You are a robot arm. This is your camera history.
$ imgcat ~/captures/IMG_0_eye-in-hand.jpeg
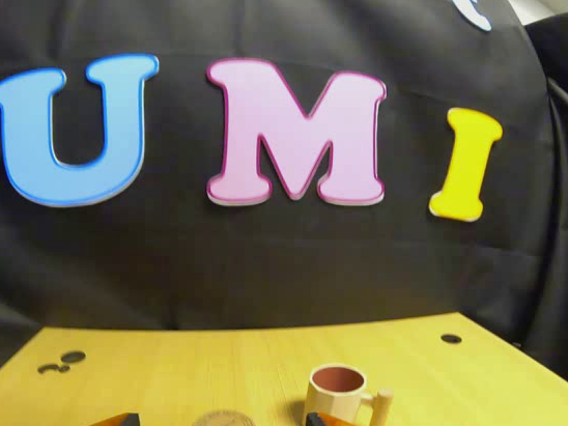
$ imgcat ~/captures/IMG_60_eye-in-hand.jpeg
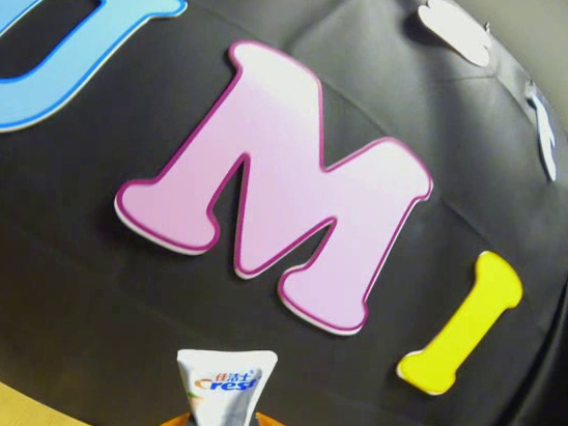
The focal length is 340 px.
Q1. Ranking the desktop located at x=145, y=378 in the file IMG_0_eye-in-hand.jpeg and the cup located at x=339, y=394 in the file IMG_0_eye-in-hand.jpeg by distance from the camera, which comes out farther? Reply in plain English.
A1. The desktop, it's more distant.

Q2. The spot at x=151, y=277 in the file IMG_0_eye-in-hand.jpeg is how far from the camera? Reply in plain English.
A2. Maybe 60.7 cm.

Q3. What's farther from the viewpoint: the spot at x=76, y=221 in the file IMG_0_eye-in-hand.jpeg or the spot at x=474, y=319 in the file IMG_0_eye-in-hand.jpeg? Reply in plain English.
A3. The spot at x=474, y=319 in the file IMG_0_eye-in-hand.jpeg.

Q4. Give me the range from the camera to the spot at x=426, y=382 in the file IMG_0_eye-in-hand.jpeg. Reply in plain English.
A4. It's 48.9 cm away.

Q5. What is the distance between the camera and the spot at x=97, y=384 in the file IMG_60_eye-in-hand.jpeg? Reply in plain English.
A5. Estimated at 30.7 cm.

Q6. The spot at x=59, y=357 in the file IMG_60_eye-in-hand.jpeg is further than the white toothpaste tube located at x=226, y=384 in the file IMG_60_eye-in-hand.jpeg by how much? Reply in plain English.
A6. by 17.5 cm

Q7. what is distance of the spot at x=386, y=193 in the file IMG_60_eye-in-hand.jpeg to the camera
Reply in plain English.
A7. Maybe 47.7 cm.

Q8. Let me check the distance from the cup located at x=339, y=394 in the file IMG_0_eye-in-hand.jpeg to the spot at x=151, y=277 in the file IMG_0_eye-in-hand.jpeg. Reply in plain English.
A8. I'd say 44.4 cm.

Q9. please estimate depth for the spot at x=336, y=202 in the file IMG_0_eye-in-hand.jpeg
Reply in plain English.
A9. 66.4 cm or so.

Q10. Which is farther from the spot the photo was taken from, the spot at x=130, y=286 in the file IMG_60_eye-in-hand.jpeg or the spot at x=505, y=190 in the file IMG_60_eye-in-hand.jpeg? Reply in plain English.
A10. Farther: the spot at x=505, y=190 in the file IMG_60_eye-in-hand.jpeg

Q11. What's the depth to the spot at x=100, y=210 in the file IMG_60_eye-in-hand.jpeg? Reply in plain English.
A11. It's about 32.6 cm away.

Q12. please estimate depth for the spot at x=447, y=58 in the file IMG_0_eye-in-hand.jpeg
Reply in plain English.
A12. 67.7 cm from the camera.

